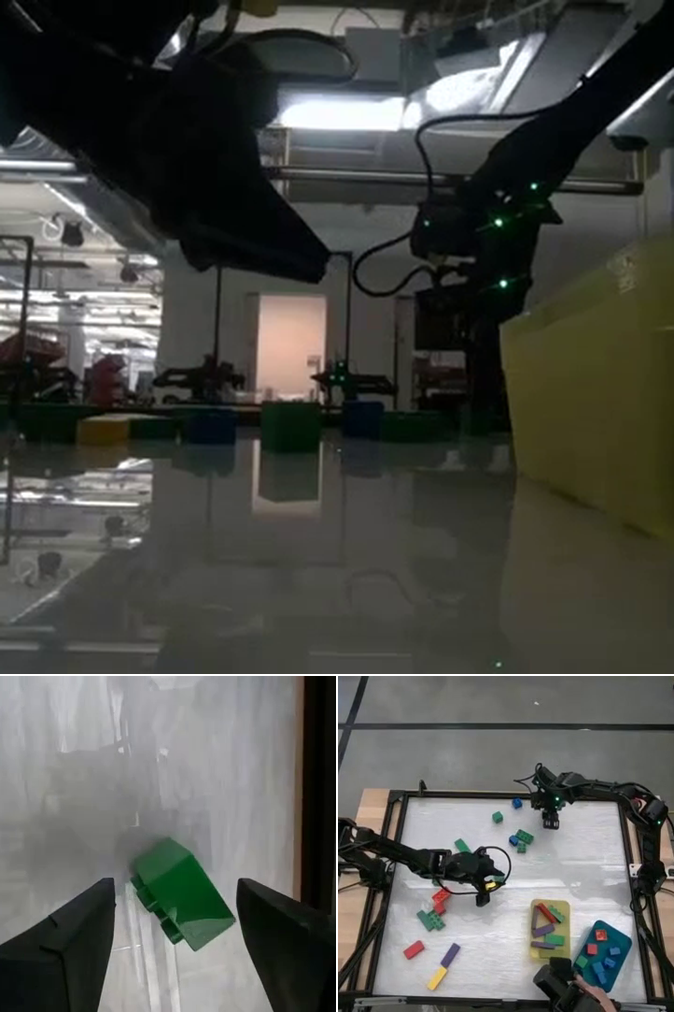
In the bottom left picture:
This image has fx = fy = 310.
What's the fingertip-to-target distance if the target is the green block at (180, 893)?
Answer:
About 3 mm
